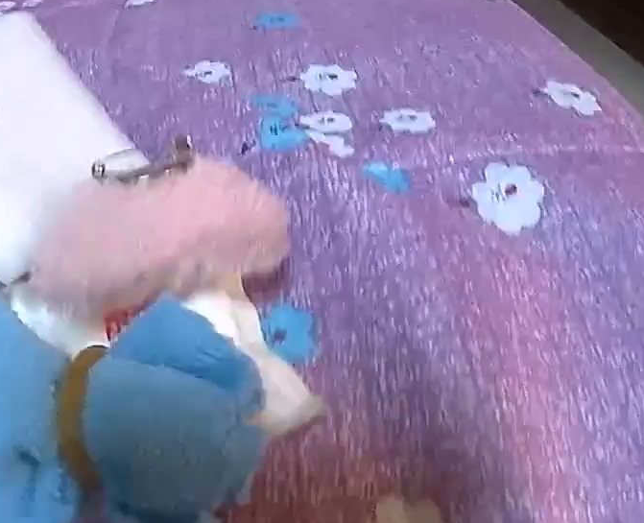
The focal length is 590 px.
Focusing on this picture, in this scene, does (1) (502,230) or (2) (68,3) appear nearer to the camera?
(1) (502,230)

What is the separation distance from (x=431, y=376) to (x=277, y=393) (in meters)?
0.035

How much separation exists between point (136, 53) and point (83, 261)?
185mm

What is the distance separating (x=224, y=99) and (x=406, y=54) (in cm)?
8.3

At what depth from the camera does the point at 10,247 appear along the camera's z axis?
0.130 meters

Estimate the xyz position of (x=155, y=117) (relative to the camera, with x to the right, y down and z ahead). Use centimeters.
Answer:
(-6.4, -5.8, 22.1)

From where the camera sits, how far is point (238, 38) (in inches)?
10.85

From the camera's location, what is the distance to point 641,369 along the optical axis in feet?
0.425

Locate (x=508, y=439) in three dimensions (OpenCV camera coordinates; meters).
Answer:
(0.040, 0.037, 0.119)

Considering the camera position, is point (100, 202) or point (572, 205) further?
point (572, 205)

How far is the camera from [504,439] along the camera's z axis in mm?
119

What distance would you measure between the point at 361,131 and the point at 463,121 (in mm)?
37

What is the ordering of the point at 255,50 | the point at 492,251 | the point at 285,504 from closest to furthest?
the point at 285,504 → the point at 492,251 → the point at 255,50

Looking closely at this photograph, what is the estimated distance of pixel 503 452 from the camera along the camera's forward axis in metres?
0.116

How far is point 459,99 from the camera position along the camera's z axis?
8.66 inches

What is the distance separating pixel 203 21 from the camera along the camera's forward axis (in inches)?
11.67

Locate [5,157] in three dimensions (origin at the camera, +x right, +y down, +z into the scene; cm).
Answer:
(-8.1, -3.1, 13.7)

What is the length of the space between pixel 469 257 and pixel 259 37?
0.176 metres

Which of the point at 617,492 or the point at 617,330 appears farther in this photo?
the point at 617,330

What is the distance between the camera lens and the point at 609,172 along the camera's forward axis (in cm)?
18.5

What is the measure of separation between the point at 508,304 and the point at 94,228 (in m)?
0.101

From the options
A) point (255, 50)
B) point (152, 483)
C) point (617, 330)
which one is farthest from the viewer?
point (255, 50)

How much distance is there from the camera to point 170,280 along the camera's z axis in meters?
0.121
